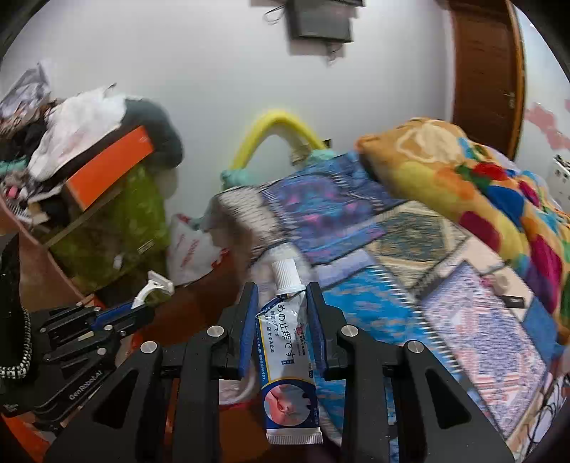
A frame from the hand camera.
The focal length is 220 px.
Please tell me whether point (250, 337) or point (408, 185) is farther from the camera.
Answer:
point (408, 185)
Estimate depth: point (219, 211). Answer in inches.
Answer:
21.6 in
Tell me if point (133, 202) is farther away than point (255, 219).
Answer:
yes
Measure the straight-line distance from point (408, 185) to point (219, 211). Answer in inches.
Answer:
20.2 in
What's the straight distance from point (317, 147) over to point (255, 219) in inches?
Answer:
37.4 in
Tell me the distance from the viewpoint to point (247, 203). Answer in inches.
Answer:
19.4 in
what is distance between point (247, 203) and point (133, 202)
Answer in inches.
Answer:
14.0 in
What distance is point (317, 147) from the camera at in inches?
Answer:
47.2 in
